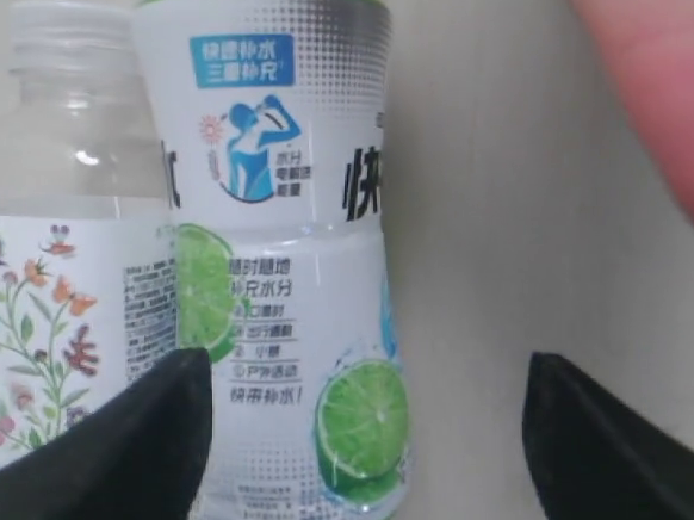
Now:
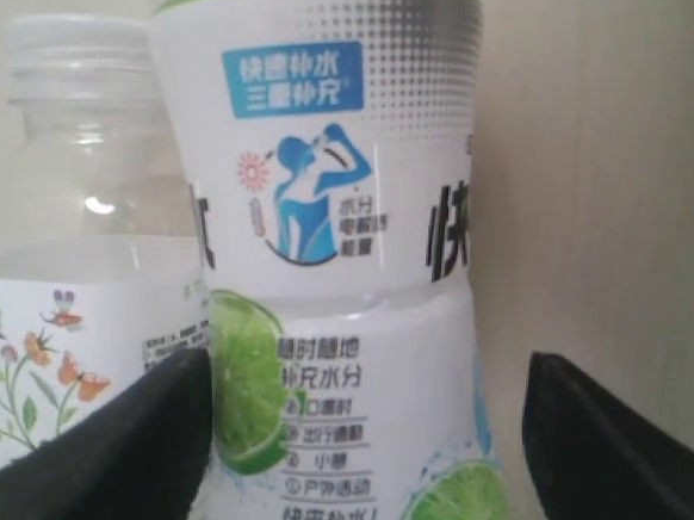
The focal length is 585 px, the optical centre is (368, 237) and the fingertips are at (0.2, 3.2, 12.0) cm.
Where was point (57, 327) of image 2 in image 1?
[53, 255]
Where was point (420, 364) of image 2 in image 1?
[338, 279]
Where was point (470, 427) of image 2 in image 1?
[377, 335]
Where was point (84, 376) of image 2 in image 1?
[75, 295]
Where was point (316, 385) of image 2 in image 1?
[257, 294]
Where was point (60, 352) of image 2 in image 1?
[55, 276]
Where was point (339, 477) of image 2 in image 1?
[273, 363]
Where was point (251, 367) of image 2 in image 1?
[207, 282]
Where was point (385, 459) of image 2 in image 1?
[309, 351]
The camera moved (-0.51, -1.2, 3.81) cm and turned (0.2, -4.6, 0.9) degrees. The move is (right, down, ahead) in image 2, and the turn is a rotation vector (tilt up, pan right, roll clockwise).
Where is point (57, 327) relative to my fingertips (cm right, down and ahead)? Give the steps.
In image 1: (53, 255)
Lens distortion: small
With the camera's turn undone = (53, 255) rotated by (-0.2, 4.6, -0.9) degrees = (111, 261)
Shift in y = 261 - 327 = -66 px
Pixels from centre = 261 - 237 = 24 px
Depth = (focal length × move down - pixels from centre × move ahead) / shift = (585 × (-1.2) - 24 × 3.81) / (-66) = (-702 - 91.44) / (-66) = -793.44 / (-66) = 12.0 cm
Right of the camera = (x - centre x) × depth / focal length = (57 - 368) × 12.0 / 585 = -6.4 cm
Down from the camera = (y - centre y) × depth / focal length = (327 - 237) × 12.0 / 585 = 1.8 cm
From the fingertips = (right, down, depth) - fingertips = (-6.4, 1.8, 12.0) - (0.2, 3.2, 12.0) = (-6.6, -1.4, 0.0) cm
If I closed now, would that point be between the fingertips? no
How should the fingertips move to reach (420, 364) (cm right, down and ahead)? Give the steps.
In image 1: (338, 279)
Lens distortion: small
With the camera's turn undone = (338, 279) rotated by (-0.2, 4.6, -0.9) degrees = (386, 281)
Shift in y = 281 - 364 = -83 px
Pixels from centre = 281 - 237 = 44 px
Depth = (focal length × move down - pixels from centre × move ahead) / shift = (585 × (-1.2) - 44 × 3.81) / (-83) = (-702 - 167.64) / (-83) = -869.64 / (-83) = 10.5 cm
Right of the camera = (x - centre x) × depth / focal length = (420 - 368) × 10.5 / 585 = 0.9 cm
Down from the camera = (y - centre y) × depth / focal length = (364 - 237) × 10.5 / 585 = 2.3 cm
From the fingertips = (right, down, depth) - fingertips = (0.9, 2.3, 10.5) - (0.2, 3.2, 12.0) = (0.7, -0.9, -1.5) cm
If I closed now, would that point be between the fingertips? maybe
